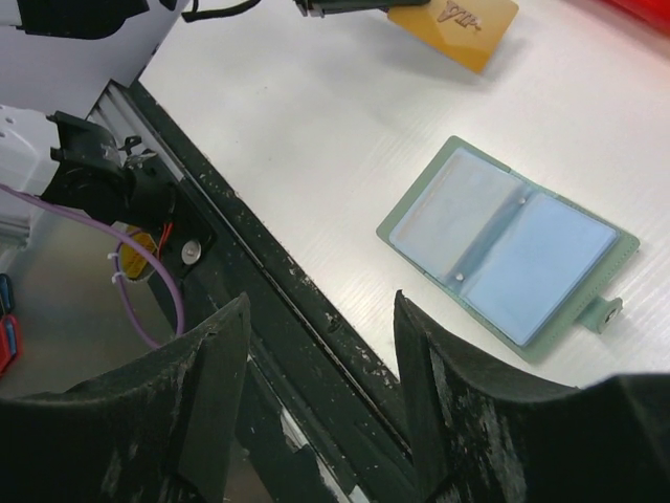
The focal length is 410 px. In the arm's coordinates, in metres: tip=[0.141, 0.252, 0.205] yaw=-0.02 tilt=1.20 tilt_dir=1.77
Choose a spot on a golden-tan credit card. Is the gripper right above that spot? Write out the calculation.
Golden-tan credit card: at (456, 26)
Where the gripper would land: (455, 339)
Offset right in the image ≈ 0.036 m
Offset up in the image ≈ 0.223 m
Image right, in the arm's axes = (cos(yaw), sin(yaw)) = (cos(-0.02), sin(-0.02)) = (1.000, -0.020)
Image up, in the arm's axes = (-sin(yaw), cos(yaw)) = (0.020, 1.000)
Move = offset right × image right + offset up × image up = 0.036 × (1.000, -0.020) + 0.223 × (0.020, 1.000) = (0.040, 0.222) m
New position = tip + move = (0.141, 0.252) + (0.040, 0.222) = (0.181, 0.474) m
Length of the move = √(0.040² + 0.222²) = 0.226 m
Lined up (within 0.02 m)? 0.226 ≥ 0.02, so no
